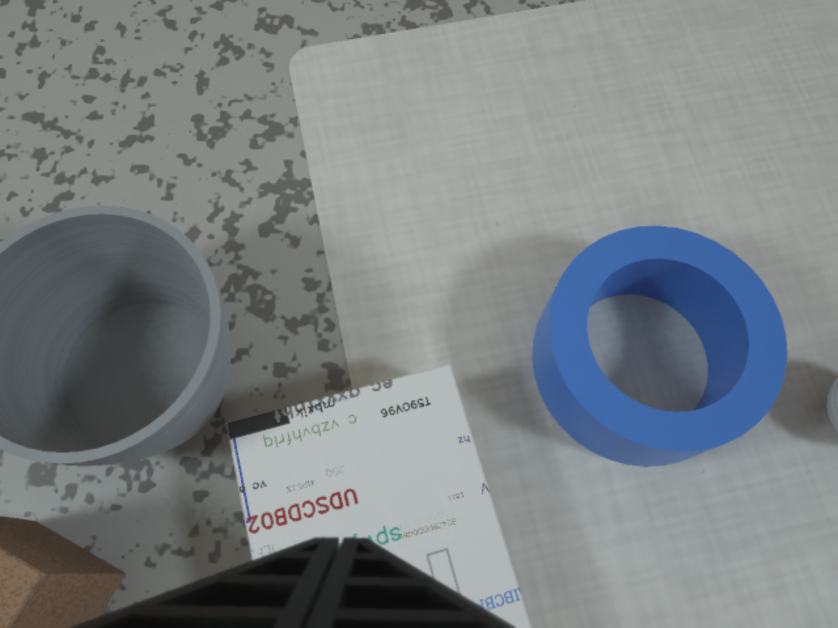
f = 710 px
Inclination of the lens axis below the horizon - 70 deg
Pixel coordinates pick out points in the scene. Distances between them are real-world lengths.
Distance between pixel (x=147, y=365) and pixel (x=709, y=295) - 28.9 centimeters
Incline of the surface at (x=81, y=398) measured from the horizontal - 0 deg
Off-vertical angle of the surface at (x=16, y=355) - 11 deg
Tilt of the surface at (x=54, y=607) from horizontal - 90 deg
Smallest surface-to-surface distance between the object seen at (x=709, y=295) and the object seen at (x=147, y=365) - 14.7 centimeters
